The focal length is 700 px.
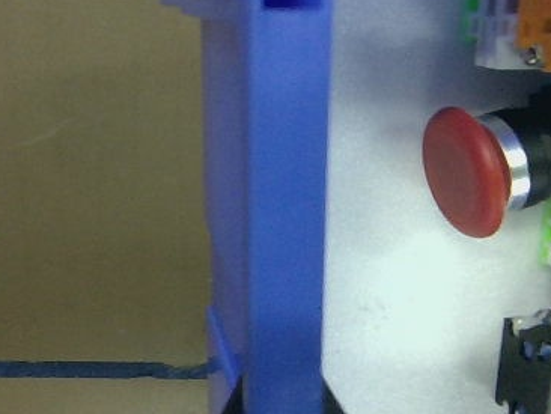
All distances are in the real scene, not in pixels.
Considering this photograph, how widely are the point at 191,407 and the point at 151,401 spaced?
0.88 inches

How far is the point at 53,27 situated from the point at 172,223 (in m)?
0.111

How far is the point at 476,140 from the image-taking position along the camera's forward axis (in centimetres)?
18.6

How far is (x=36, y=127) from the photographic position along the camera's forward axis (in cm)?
33.0

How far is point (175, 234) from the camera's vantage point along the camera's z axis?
1.156 feet

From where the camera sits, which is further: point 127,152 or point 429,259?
point 127,152

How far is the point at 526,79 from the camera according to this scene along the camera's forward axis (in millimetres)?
208

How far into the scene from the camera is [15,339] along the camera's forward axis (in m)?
0.365

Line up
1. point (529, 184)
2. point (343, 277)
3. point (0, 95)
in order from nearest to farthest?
point (529, 184), point (343, 277), point (0, 95)

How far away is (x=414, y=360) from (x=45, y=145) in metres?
0.202

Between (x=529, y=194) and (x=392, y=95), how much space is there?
0.047 metres

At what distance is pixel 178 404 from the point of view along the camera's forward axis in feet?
1.257

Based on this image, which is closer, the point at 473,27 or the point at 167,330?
the point at 473,27

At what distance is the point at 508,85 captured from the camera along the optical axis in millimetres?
209

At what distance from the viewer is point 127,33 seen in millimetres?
319

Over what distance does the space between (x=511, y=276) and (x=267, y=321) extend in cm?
15.5

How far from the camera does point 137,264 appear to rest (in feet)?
1.168

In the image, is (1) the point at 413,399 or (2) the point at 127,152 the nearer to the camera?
(1) the point at 413,399

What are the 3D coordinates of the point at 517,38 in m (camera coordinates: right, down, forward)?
(0.062, -0.044, 0.182)

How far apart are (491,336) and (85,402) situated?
234mm

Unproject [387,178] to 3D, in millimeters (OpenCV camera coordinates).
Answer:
(34, -9, 214)

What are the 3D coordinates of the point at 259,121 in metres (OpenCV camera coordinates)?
(-0.002, -0.011, 0.085)

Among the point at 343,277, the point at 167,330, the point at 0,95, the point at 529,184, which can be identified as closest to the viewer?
the point at 529,184
